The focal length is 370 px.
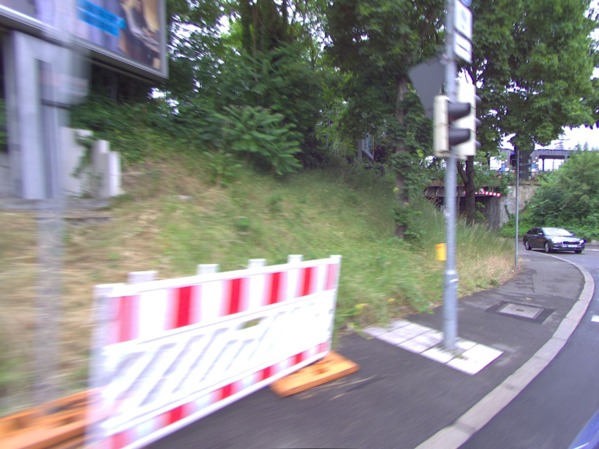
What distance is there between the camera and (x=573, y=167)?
33836 mm

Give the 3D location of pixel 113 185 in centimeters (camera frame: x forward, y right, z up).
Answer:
(669, -326, 67)

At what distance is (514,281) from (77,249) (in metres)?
9.35

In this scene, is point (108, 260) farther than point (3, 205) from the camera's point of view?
No

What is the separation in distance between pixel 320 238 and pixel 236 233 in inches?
77.2

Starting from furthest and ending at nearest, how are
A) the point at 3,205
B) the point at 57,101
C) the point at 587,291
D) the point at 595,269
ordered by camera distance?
the point at 595,269
the point at 587,291
the point at 3,205
the point at 57,101

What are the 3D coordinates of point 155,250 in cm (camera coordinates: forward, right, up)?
(539, -204, -36)

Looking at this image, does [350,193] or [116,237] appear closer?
[116,237]

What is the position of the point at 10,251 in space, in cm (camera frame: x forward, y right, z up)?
(458, -342, -31)

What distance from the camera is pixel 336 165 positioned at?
45.4ft

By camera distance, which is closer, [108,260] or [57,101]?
[57,101]

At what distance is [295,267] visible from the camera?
5719 millimetres

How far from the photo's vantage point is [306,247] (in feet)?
22.5

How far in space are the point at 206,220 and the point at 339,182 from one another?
21.7 ft

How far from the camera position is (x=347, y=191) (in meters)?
10.7

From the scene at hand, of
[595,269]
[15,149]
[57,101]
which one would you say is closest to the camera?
[57,101]

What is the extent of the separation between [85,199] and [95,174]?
0.49 metres

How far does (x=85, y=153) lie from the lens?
7238mm

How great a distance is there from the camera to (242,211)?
718cm

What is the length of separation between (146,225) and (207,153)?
301 cm

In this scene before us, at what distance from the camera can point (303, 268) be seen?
18.5ft

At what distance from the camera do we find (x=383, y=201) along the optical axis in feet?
38.8

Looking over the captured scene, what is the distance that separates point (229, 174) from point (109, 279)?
411 cm
